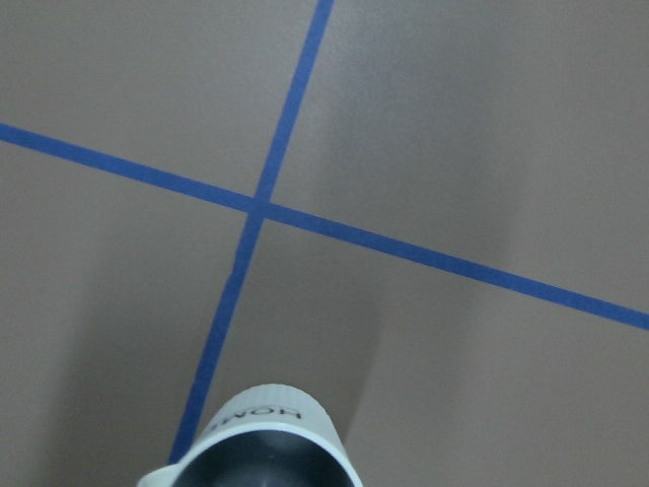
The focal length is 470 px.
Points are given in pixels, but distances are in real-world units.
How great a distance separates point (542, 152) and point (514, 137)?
20mm

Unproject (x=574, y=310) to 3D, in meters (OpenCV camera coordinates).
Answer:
(0.157, 0.043, 0.295)

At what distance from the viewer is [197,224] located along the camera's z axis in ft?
0.929

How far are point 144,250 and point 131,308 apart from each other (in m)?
0.035

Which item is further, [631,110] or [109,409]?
[631,110]

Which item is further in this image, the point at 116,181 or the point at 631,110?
the point at 631,110

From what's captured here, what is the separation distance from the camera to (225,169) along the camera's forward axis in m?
0.288

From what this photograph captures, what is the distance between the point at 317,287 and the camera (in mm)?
284

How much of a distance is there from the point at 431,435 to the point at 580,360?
105 mm

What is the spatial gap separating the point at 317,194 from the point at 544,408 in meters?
0.191

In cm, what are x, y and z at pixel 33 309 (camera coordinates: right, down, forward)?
(-16.9, 3.9, 27.1)

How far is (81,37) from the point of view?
0.952 ft

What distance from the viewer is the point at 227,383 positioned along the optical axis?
0.275 meters

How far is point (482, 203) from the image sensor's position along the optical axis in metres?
0.298

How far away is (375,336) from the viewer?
0.932 ft

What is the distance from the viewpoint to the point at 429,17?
1.013 feet

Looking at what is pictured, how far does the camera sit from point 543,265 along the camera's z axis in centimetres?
29.7

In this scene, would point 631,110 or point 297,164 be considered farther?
point 631,110

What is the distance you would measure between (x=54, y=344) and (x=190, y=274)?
3.38 inches

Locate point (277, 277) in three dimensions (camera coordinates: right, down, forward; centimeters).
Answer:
(-2.9, 2.1, 28.3)

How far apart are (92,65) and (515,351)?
315 mm
